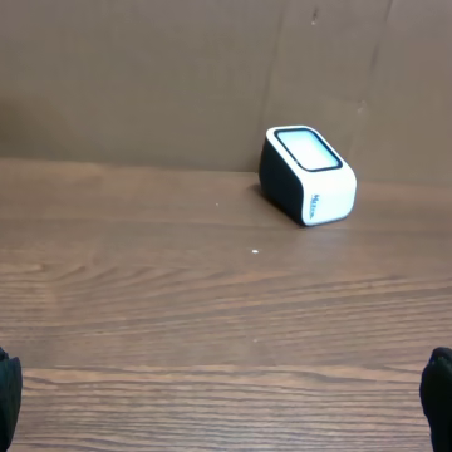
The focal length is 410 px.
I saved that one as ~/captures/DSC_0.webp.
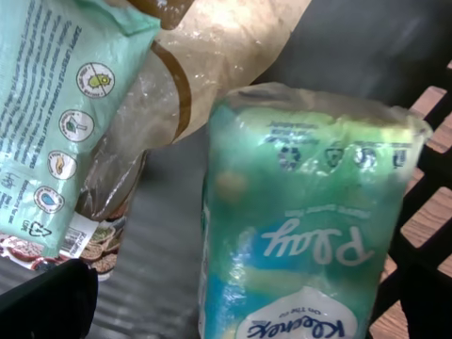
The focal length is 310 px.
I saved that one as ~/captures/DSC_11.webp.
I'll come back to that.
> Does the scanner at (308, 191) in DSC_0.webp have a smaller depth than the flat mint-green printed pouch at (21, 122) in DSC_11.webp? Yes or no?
No
